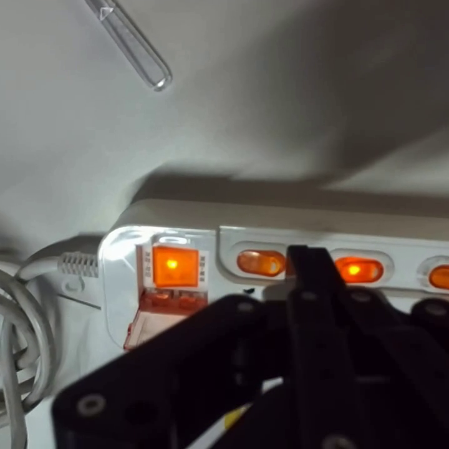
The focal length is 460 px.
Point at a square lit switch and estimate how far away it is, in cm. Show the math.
Location: (176, 267)
Edges: (153, 266), (199, 266)
Size in the image = 199 - 153 = 46 px
Physical size ≈ 2.2 cm
Distance = focal length · physical size / size in the image = 460 · 2.2 / 46 = 22.0 cm
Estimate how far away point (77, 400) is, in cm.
8.6
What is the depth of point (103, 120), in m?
0.224
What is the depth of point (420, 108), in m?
0.209
